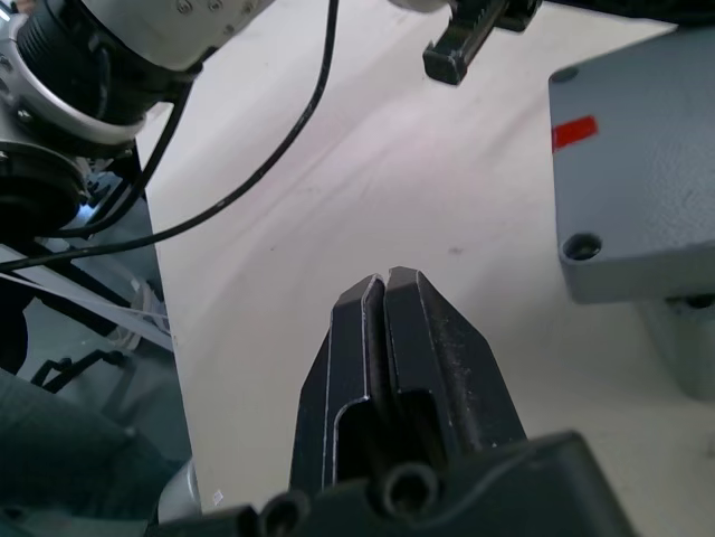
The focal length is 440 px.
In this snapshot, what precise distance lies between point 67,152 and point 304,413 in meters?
0.229

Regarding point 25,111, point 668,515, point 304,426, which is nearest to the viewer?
point 304,426

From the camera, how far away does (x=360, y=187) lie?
255mm

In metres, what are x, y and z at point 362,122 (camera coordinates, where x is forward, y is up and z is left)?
(0.299, 0.098, -0.003)

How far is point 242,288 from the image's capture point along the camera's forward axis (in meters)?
0.267

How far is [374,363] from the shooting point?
0.070 m

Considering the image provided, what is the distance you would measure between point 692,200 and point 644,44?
0.191 ft

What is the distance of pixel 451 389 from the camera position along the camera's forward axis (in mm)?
61

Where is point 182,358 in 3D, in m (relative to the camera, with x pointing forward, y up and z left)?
(0.277, -0.059, 0.112)

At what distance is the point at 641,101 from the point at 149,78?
199 millimetres

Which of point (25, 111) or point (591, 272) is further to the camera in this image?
point (25, 111)

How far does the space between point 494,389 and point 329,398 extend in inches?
0.98

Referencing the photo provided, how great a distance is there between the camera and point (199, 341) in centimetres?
27.5

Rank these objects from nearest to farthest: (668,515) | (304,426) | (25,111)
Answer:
(304,426)
(668,515)
(25,111)

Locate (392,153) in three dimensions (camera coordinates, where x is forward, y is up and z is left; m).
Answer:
(0.267, 0.068, -0.021)

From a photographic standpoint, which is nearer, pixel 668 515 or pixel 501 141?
pixel 668 515

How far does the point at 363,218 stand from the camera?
237mm

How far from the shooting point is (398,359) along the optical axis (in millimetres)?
68

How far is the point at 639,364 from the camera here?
0.457 feet

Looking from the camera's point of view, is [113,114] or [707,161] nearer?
[707,161]

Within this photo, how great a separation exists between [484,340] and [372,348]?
0.063 feet

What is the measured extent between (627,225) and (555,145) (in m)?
0.032

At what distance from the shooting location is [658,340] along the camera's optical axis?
0.456 ft
